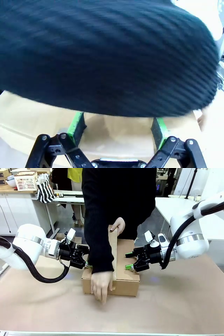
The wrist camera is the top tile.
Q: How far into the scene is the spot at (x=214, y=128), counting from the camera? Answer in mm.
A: about 255 millimeters
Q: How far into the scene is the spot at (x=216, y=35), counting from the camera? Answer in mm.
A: about 406 millimeters
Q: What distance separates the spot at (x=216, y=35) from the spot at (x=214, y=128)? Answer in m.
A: about 0.425 meters
